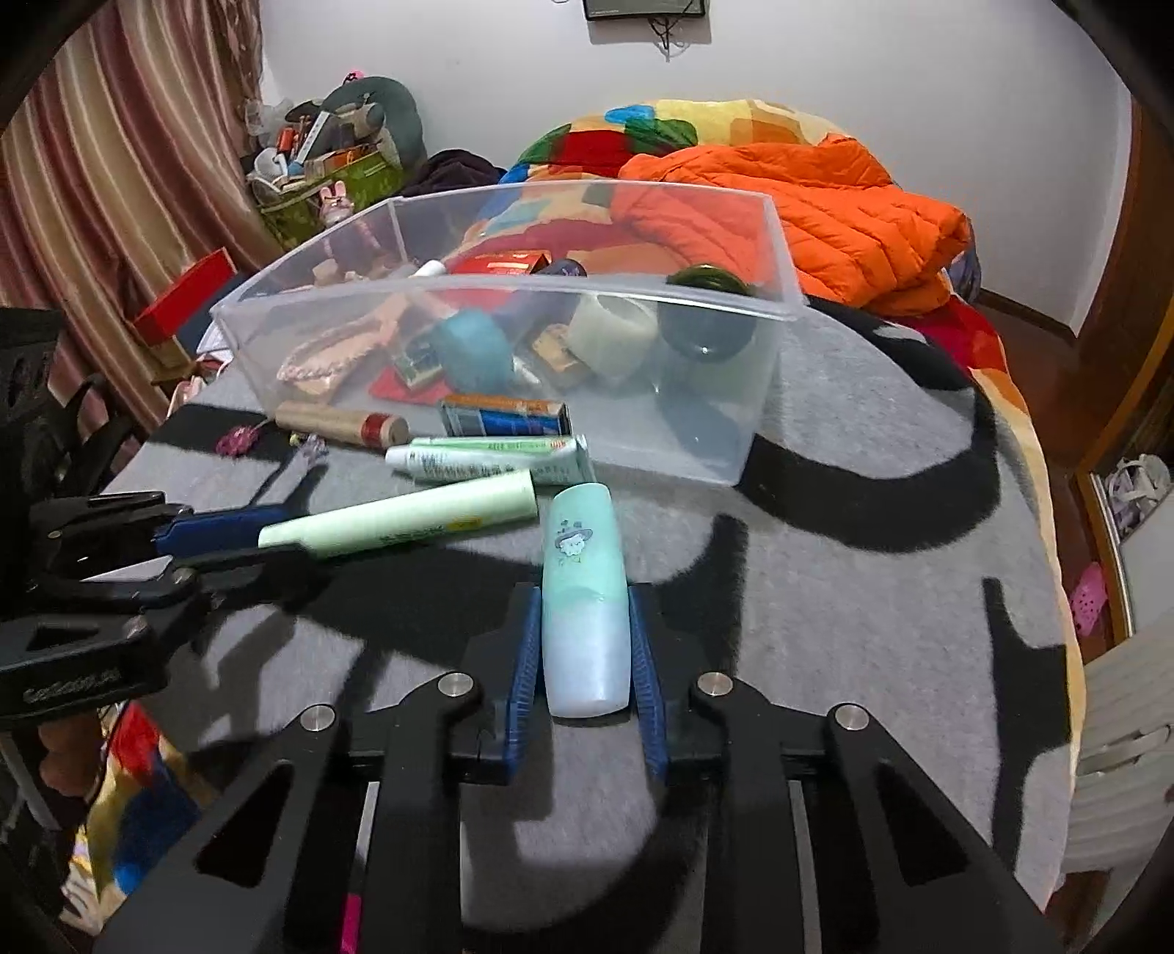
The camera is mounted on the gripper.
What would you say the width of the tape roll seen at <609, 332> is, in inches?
Best guess: 0.9 inches.
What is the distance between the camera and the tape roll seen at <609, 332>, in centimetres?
Roughly 12.4 centimetres from the viewpoint.
